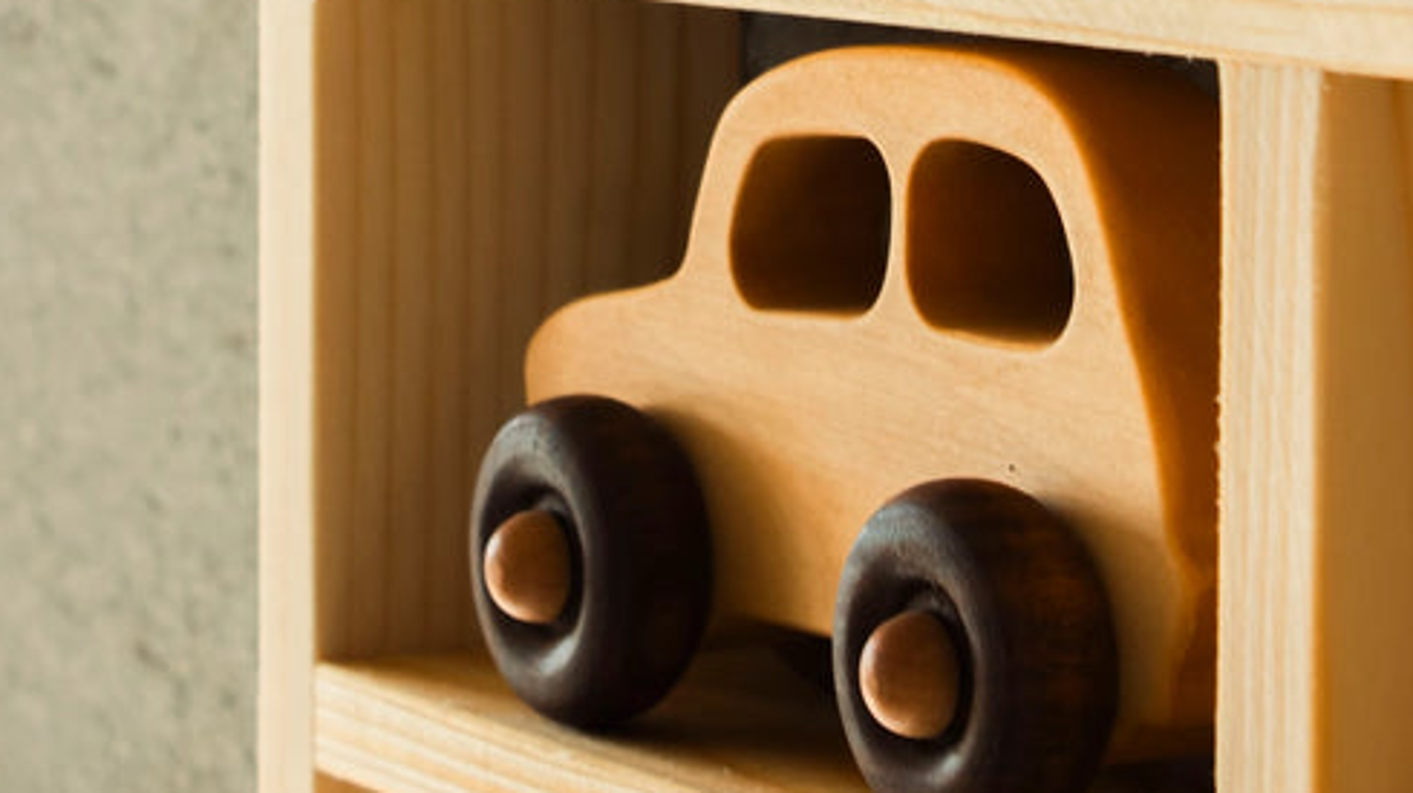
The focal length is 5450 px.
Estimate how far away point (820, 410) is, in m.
0.570
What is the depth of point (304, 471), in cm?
62.4
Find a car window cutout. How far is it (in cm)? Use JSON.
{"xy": [987, 246], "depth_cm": 57.0}
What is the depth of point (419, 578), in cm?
62.9
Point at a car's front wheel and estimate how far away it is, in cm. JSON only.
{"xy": [973, 661], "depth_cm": 52.8}
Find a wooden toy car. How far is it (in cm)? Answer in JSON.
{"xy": [895, 431], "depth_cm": 56.0}
